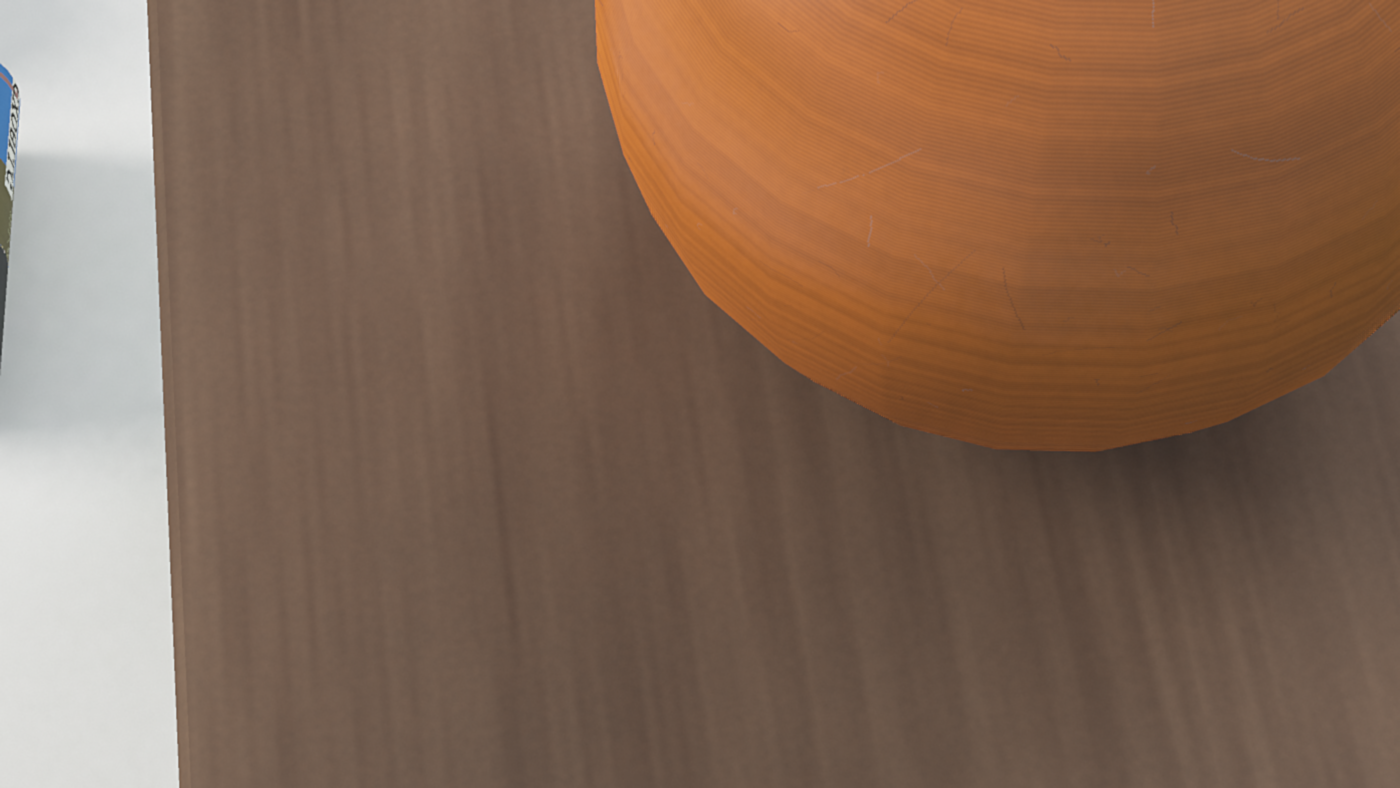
Which is nearer to the camera, would you say: pixel (x=729, y=413) or pixel (x=10, y=143)? Use a full sentence.
For pixel (x=729, y=413) versus pixel (x=10, y=143), closer to the camera is pixel (x=729, y=413).

Checking: how far is pixel (x=1379, y=27) from my camera right now? Use a full sentence.
The distance between the lens and pixel (x=1379, y=27) is 0.216 meters.

Range to pixel (x=32, y=127)? Use a full sentence.
The camera is separated from pixel (x=32, y=127) by 0.585 meters.

From this vantage point, how far off is pixel (x=1034, y=476)? Use a full sentence.
The distance between the lens and pixel (x=1034, y=476) is 0.259 meters.

What's the spatial distance between pixel (x=10, y=143) and pixel (x=32, y=127)? Use a full sentence.
A string stretched from pixel (x=10, y=143) to pixel (x=32, y=127) would measure 0.027 meters.

Please tell me the depth of pixel (x=1371, y=739) as seen from the camera. Use a full sentence.
In this image, the depth of pixel (x=1371, y=739) is roughly 0.246 meters.

